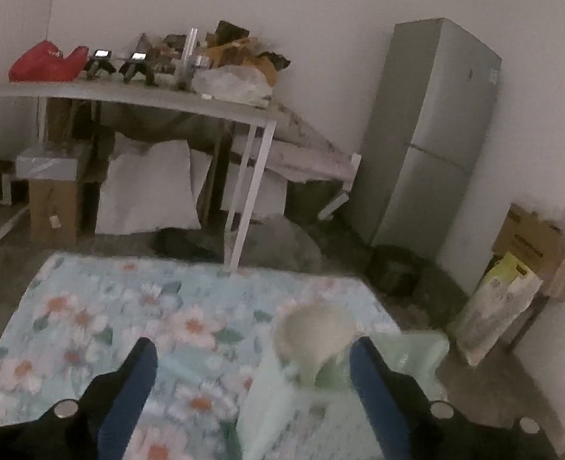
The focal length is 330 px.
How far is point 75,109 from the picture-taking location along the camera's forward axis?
4.914 ft

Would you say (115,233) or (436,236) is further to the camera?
(436,236)

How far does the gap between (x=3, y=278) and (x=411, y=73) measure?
247.9 centimetres

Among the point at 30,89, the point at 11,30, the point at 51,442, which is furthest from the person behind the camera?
the point at 11,30

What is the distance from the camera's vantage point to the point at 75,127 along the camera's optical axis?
5.115ft

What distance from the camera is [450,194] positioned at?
2102mm

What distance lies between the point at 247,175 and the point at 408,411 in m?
1.899

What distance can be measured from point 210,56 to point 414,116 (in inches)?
48.81

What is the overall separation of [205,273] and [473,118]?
2.163m

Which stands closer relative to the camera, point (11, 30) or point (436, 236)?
point (11, 30)

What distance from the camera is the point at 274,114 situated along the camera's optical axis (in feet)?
3.503

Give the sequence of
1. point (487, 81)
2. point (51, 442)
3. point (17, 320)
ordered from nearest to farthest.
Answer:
point (51, 442)
point (17, 320)
point (487, 81)

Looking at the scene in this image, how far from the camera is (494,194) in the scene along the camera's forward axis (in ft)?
6.260

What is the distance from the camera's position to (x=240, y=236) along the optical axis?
1198mm

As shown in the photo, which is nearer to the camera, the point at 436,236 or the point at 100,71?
the point at 100,71

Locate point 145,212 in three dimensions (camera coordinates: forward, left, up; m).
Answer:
(1.495, 0.660, 0.092)

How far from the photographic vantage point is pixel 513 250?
1405mm

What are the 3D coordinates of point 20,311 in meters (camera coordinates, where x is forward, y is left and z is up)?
(0.310, 0.330, -0.096)

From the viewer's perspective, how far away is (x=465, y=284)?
6.692 feet

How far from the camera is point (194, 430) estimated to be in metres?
0.257

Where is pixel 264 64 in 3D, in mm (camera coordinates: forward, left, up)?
(1781, 88, 982)

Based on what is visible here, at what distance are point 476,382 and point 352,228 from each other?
1.411 metres

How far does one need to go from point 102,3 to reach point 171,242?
1759mm
